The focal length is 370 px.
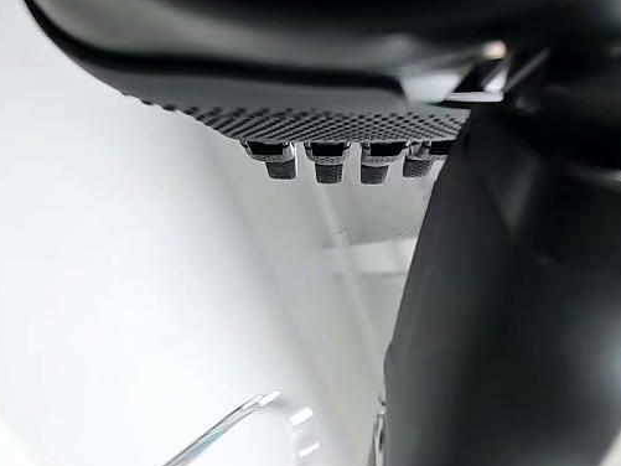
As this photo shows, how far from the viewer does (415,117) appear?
6.2 centimetres

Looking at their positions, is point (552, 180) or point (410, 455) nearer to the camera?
point (552, 180)

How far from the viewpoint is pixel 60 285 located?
1092mm

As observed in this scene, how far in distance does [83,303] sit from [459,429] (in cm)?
126.3

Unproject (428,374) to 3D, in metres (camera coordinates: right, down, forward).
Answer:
(0.022, 0.026, 0.066)

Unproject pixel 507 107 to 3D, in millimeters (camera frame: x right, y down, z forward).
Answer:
(27, -17, 50)

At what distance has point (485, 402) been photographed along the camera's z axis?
5.9cm

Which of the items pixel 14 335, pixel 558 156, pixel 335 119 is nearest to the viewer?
pixel 558 156

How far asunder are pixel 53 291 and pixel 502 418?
127.2cm

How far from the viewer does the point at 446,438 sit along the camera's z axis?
0.217ft

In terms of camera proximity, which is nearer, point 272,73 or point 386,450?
point 272,73

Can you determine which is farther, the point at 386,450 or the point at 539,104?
the point at 386,450

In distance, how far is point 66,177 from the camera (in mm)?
1109

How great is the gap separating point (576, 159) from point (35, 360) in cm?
132.2

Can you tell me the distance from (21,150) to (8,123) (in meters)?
0.074

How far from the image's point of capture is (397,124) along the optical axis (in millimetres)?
68

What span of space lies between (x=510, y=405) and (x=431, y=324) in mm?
17

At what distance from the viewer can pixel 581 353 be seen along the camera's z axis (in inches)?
1.98

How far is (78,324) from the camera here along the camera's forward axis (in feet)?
3.632

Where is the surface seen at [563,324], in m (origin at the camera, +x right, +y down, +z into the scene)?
(0.036, 0.013, 0.050)

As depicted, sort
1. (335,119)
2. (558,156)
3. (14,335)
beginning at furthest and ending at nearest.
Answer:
(14,335), (335,119), (558,156)

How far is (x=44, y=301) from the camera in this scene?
3.515ft

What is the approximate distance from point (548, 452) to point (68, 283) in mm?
1273
